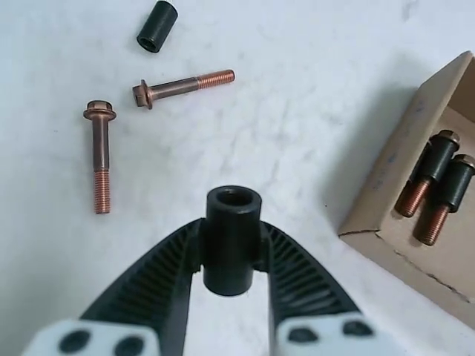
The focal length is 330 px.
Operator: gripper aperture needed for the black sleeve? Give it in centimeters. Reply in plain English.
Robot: My estimate is 2.4 centimeters.
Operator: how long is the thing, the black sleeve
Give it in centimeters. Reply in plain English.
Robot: 4.2 centimeters.
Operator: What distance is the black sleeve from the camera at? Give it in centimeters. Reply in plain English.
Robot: Estimated at 11.4 centimeters.
